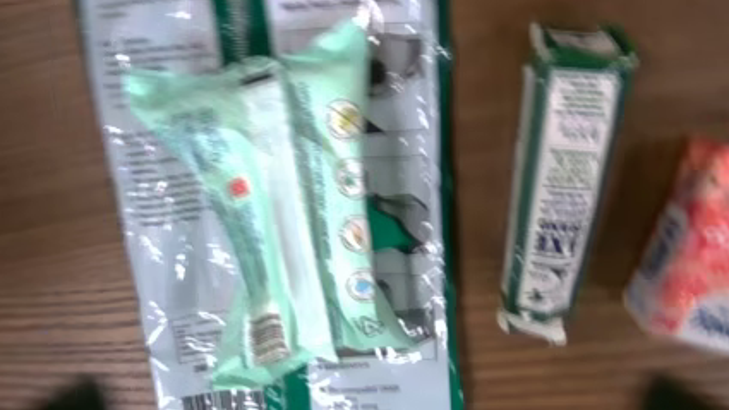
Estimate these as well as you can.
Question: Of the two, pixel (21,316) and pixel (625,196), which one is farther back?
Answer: The farther one is pixel (21,316).

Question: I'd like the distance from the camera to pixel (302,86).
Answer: I'd estimate 179mm.

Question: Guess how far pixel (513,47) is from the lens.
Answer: Looks like 205mm.

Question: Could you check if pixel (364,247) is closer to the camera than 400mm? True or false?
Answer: True

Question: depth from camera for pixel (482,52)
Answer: The camera is 206mm from pixel (482,52).

